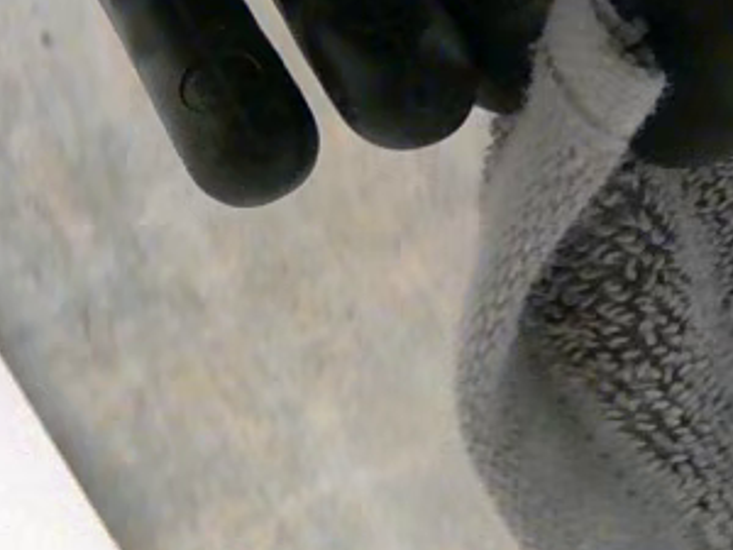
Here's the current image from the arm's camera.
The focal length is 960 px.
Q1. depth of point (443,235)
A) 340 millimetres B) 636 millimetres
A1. B) 636 millimetres

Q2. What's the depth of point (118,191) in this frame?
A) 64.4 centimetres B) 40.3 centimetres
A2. A) 64.4 centimetres

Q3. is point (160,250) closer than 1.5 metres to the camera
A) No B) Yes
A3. B) Yes

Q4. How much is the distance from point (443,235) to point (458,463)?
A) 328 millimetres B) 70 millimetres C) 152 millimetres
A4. C) 152 millimetres

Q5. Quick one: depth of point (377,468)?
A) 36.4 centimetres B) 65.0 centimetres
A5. B) 65.0 centimetres

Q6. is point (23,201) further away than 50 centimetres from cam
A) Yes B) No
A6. A) Yes

